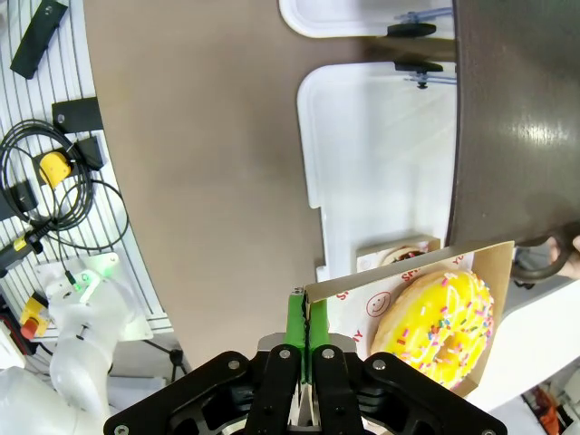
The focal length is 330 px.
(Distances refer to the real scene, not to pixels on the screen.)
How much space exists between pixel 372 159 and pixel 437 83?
0.146 m

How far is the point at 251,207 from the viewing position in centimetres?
44.8

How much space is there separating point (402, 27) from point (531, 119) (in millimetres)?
200

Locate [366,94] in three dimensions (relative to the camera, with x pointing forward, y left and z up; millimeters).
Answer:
(390, -96, 166)

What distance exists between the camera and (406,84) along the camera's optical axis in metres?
0.392

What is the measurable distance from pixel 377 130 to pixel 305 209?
14.7 centimetres

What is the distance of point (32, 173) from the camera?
0.496 meters

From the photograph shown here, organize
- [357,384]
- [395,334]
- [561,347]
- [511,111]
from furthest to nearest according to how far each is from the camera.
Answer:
[561,347], [511,111], [395,334], [357,384]

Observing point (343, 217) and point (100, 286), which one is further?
point (100, 286)

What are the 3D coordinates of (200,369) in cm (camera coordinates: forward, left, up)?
(9.6, 2.9, -4.6)

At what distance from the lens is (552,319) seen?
78.4 centimetres

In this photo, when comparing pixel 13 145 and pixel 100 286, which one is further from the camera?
pixel 100 286

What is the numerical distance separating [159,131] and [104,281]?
0.385 metres

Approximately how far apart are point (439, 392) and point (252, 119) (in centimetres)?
37.5

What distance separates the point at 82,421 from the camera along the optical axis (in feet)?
1.164

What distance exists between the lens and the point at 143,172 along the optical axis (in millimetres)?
405

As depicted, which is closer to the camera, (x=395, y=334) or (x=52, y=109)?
(x=395, y=334)

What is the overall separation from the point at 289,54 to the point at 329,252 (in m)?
0.282

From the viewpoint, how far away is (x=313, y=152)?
40.4cm

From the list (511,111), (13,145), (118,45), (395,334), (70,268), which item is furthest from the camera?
(70,268)

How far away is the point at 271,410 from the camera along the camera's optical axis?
0.077 meters

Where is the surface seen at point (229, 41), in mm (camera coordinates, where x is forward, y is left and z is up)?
(348, 74, 221)

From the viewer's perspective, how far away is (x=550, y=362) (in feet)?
3.136
